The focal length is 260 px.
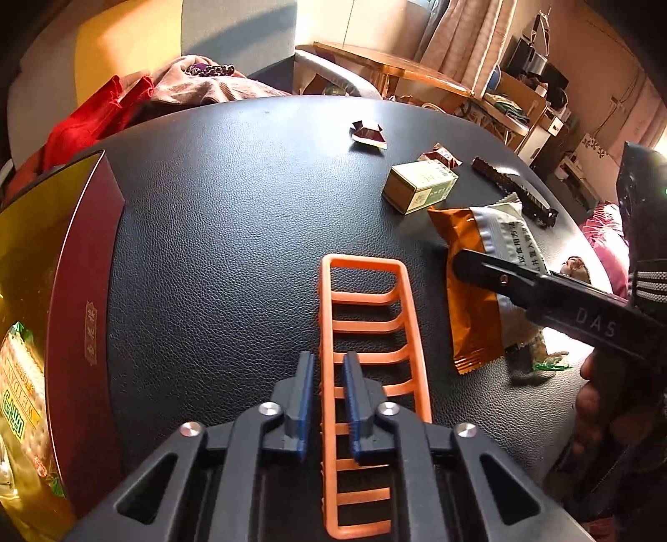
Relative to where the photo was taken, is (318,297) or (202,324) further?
(318,297)

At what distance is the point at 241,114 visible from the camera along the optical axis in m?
0.255

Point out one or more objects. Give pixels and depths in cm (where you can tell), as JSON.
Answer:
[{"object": "rack", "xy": [367, 375]}, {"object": "gold-lined box", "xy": [89, 292]}, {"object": "black worktop", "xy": [217, 249], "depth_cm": 15.4}]

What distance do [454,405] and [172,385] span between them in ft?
0.523

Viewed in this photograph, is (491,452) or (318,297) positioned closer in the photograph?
(491,452)

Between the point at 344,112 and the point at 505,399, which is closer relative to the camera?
the point at 505,399

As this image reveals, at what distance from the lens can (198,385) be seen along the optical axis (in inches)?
4.45

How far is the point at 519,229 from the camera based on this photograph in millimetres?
128

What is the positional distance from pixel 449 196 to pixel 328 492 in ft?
0.881

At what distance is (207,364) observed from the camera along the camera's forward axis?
0.120 meters

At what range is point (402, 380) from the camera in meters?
0.133

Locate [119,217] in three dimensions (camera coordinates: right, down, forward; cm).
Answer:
(-16.6, -5.9, 14.7)

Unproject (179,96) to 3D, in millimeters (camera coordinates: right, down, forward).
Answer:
(-277, -360, 311)

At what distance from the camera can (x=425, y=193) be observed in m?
0.192

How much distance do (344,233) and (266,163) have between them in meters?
0.104

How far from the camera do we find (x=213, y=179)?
187 mm

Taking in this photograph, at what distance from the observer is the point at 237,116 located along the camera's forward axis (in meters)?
0.253

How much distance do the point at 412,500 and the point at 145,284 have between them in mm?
171
